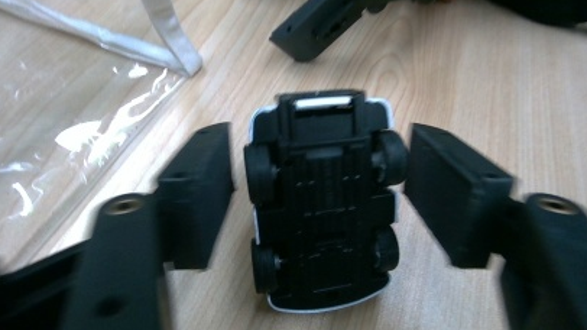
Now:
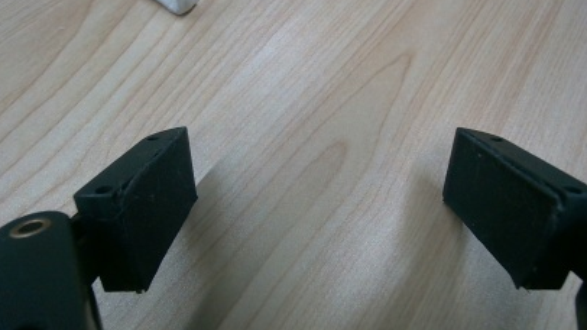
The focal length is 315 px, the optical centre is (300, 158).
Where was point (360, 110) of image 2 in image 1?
out of view
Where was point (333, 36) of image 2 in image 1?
out of view
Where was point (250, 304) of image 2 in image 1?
out of view
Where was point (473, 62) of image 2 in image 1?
out of view
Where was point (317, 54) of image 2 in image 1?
out of view
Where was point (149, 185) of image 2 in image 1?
on the gripper
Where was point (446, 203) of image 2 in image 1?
on the gripper
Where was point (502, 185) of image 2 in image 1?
on the gripper
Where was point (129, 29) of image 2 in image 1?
out of view
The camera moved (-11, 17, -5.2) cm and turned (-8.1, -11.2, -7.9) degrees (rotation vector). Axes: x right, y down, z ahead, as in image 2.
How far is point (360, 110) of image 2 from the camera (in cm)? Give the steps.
Match in image 1: out of view, so can't triangulate
Depth ≈ 11.7 cm
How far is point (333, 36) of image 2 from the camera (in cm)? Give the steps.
Match in image 1: out of view, so can't triangulate
Depth ≈ 13.1 cm
